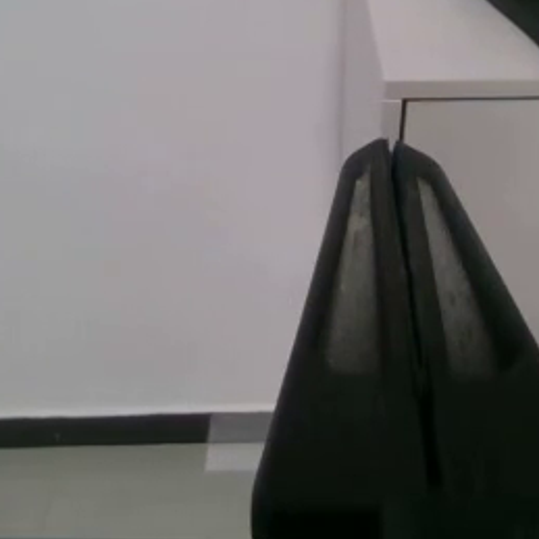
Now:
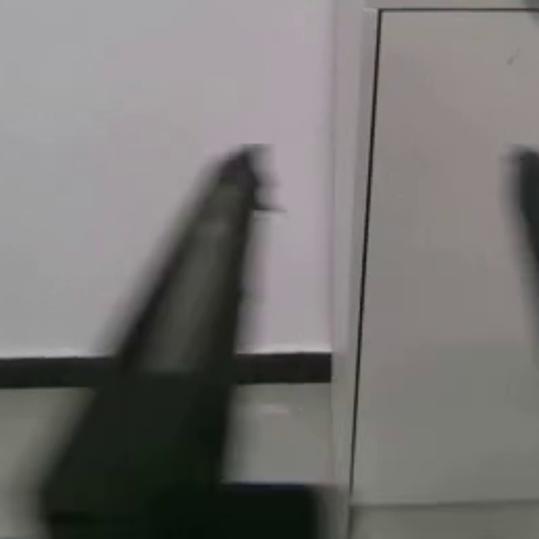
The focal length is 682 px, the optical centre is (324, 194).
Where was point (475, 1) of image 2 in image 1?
[523, 88]
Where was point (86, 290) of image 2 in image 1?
[71, 351]
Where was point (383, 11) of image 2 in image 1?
[409, 101]
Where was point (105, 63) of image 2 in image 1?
[84, 116]
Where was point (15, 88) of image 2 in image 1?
out of view
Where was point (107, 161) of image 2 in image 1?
[89, 219]
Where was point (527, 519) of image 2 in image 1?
out of view
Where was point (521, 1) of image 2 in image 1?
out of view
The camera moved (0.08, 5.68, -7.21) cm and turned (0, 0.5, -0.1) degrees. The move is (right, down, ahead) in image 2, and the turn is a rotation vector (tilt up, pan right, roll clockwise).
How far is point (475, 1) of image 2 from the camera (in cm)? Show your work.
Match in image 1: (523, 88)
Lens distortion: small
Without the rotation = (523, 88) rotated by (0, -0.5, 0.1) degrees = (517, 89)
Shift in y = 89 - 1 = 88 px
Pixels from centre = 89 - 194 = -105 px
Depth = (focal length × move down - pixels from centre × move ahead) / shift = (682 × 5.68 - (-105) × (-7.21)) / 88 = (3873.76 - 757.05) / 88 = 3116.71 / 88 = 35.4 cm
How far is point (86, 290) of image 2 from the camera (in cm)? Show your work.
Match in image 1: (71, 351)
Lens distortion: small
Without the rotation = (71, 351) rotated by (0, -0.5, 0.1) degrees = (64, 351)
Shift in y = 351 - 290 = 61 px
Pixels from centre = 351 - 194 = 157 px
Depth = (focal length × move down - pixels from centre × move ahead) / shift = (682 × 5.68 - 157 × (-7.21)) / 61 = (3873.76 - (-1131.97)) / 61 = 5005.73 / 61 = 82.1 cm
